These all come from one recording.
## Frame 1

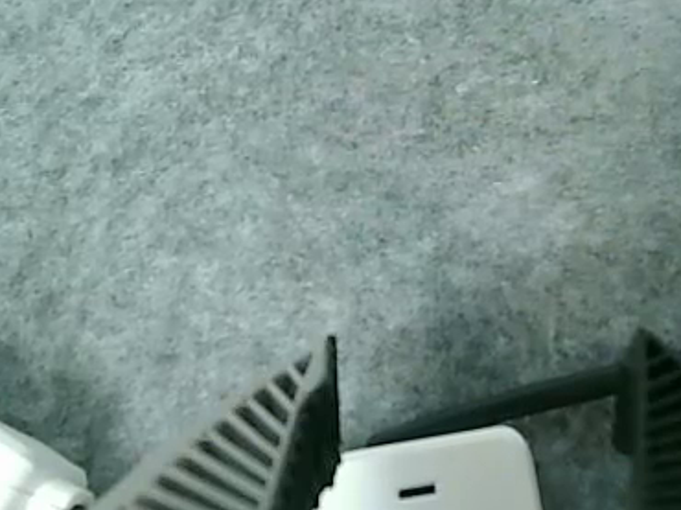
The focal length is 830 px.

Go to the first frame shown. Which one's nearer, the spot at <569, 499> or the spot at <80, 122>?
the spot at <569, 499>

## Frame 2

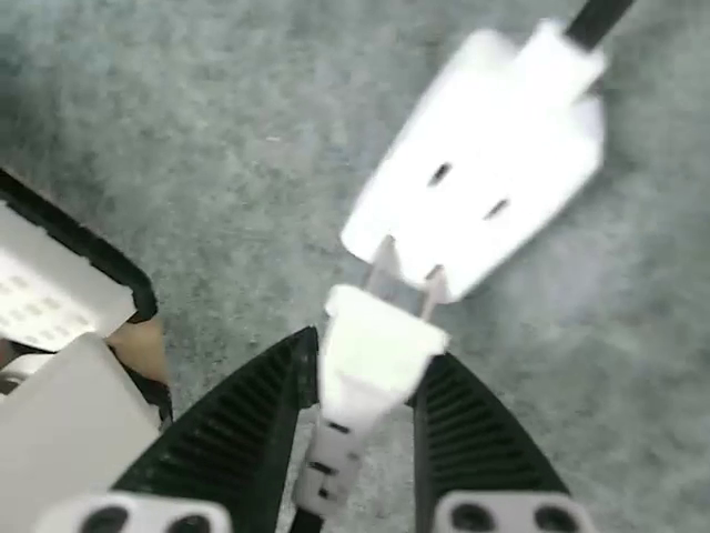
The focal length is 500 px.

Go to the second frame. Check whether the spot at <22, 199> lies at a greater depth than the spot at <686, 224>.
yes

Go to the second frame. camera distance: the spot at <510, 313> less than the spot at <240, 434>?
no

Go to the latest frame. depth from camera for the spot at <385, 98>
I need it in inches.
4.3 inches

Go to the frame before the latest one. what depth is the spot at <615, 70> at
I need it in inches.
7.4 inches

